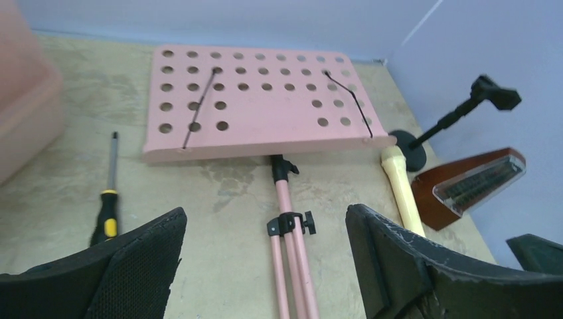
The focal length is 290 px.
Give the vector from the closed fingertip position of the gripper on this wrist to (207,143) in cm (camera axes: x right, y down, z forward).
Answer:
(-11.0, -5.4, 28.2)

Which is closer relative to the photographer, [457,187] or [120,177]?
[120,177]

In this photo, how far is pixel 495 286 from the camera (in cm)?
5.1

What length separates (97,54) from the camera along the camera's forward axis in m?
0.47

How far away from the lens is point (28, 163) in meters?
0.36

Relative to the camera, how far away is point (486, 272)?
65 mm

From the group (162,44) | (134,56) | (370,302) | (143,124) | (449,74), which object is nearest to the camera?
(370,302)

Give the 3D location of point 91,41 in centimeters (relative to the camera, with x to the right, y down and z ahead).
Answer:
(-33.1, -20.5, 48.0)

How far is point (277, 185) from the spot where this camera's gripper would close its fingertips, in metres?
0.32

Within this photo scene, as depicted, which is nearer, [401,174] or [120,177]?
[120,177]

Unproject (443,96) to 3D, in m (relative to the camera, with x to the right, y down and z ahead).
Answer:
(0.406, -0.170, 0.728)

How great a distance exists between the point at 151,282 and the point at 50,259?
317 millimetres

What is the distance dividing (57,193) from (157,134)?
14.4 cm

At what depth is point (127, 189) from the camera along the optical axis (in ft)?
1.29

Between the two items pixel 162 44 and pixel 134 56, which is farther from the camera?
pixel 162 44

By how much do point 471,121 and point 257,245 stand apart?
0.59 m

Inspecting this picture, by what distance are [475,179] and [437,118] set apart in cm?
29.5

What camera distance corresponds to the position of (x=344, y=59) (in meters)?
0.61

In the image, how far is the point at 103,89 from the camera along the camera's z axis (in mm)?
448

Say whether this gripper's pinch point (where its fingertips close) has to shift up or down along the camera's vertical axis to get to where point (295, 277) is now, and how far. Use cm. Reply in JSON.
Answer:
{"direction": "down", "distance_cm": 14.1}

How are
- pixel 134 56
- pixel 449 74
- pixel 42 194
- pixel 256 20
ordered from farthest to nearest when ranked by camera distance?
1. pixel 449 74
2. pixel 256 20
3. pixel 134 56
4. pixel 42 194

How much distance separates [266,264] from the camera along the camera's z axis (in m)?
0.42

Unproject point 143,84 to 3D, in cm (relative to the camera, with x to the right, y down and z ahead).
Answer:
(-24.2, -13.3, 48.3)

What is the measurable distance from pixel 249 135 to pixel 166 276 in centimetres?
33.9

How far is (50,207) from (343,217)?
1.412ft

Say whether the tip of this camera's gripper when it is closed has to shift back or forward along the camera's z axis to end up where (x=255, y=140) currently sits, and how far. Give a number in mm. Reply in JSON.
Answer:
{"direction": "forward", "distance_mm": 287}

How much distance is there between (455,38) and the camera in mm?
688
